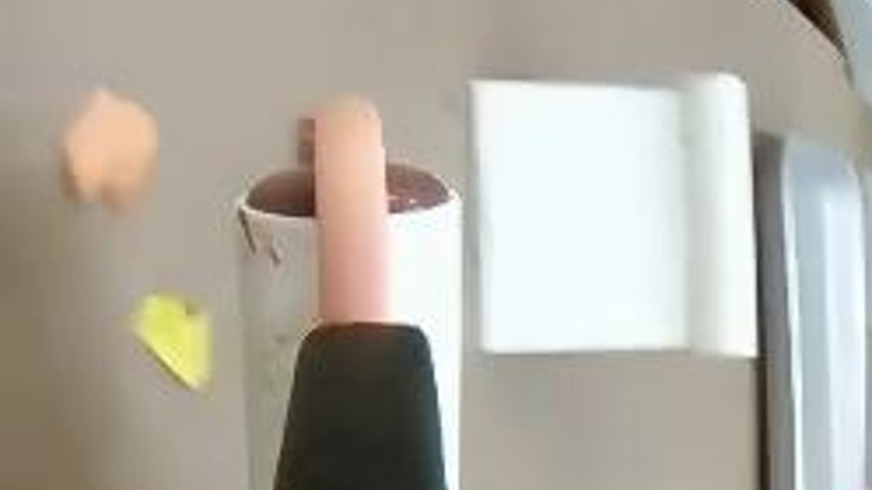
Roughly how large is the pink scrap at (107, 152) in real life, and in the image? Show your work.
True span ≈ 2.8 cm
Opposite edges: (95, 205), (120, 99)
Apparent span = sqrt((120 - 95)^2 + (205 - 99)^2) = 109 px
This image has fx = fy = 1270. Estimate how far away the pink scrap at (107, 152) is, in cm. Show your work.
Distance from the camera = focal length * true span / apparent span = 1270 * 2.8 / 109 = 32.6 cm
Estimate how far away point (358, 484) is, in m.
0.125
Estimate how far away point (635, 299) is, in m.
0.478
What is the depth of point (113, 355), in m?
0.315
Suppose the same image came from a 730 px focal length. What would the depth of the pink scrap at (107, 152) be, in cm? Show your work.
Distance from the camera = focal length * true span / apparent span = 730 * 2.8 / 109 = 18.8 cm
